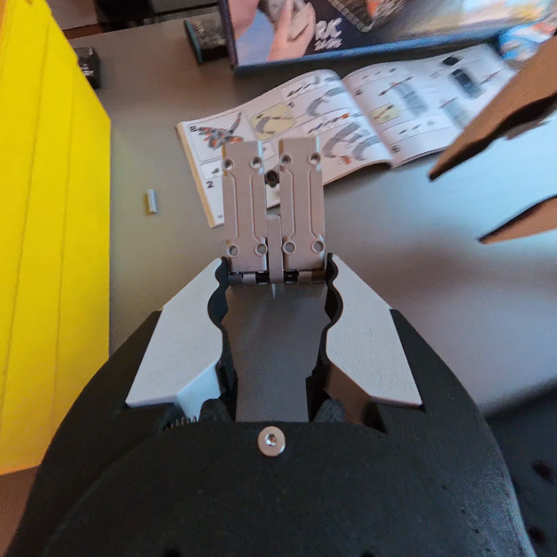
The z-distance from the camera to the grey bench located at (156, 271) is 7.5 inches.
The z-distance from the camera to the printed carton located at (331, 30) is 8.4 inches.
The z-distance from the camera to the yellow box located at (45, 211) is 5.0 inches.
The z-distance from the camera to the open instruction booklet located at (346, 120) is 8.6 inches.
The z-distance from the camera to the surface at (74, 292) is 5.6 inches.
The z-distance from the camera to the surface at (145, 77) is 10.1 inches.
